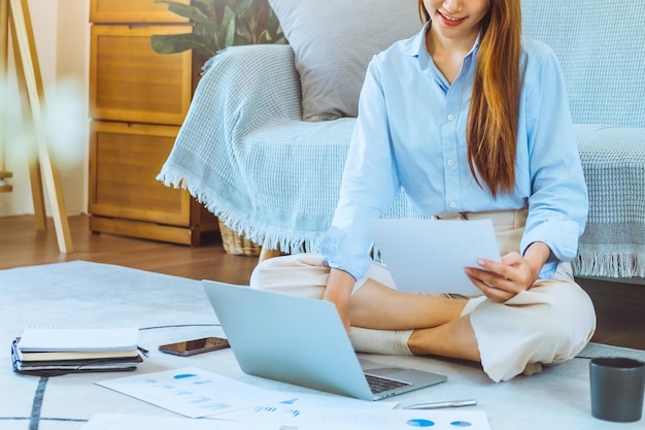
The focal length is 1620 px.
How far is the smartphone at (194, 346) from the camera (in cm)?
332.1
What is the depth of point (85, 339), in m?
3.130
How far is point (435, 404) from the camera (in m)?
2.874
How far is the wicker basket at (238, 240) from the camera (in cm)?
494.3
